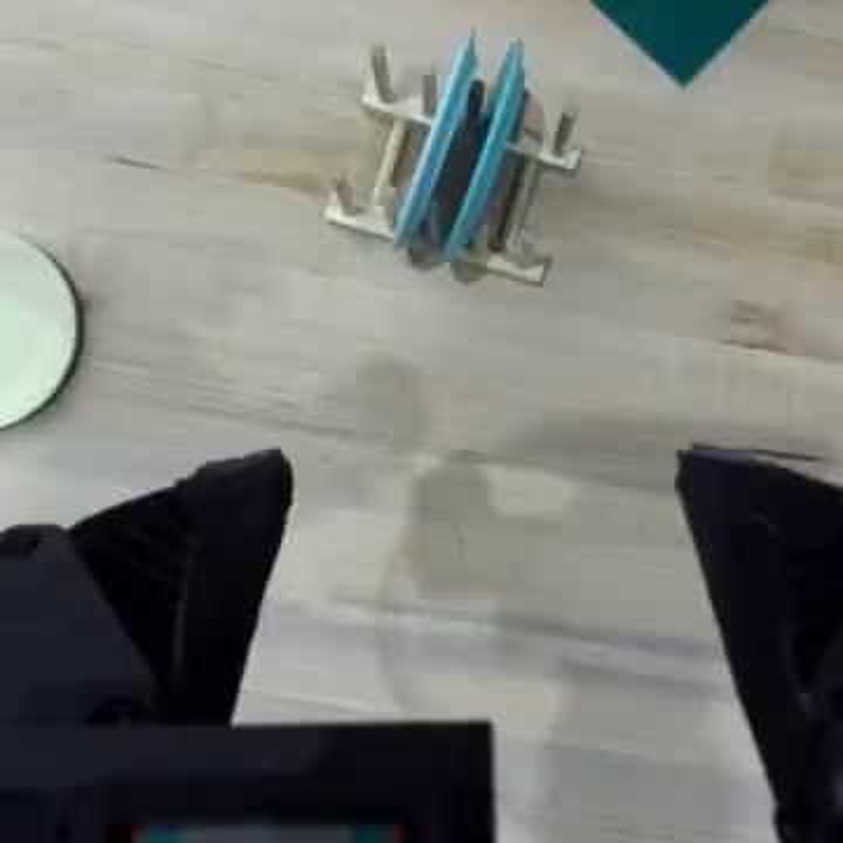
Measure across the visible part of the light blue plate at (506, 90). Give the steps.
Actual span ~ 9.8 cm
Edge pixels: (460, 250), (521, 46)
Span in the image = sqrt((521 - 460)**2 + (250 - 46)**2) = 213 px
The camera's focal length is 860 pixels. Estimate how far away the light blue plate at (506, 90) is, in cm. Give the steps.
Depth = focal length * actual span / span in the image = 860 * 9.8 / 213 = 39.6 cm
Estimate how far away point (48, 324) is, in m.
0.48
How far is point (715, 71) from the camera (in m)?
0.50
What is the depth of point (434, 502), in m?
0.48
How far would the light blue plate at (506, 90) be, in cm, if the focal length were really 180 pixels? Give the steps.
Depth = focal length * actual span / span in the image = 180 * 9.8 / 213 = 8.3 cm
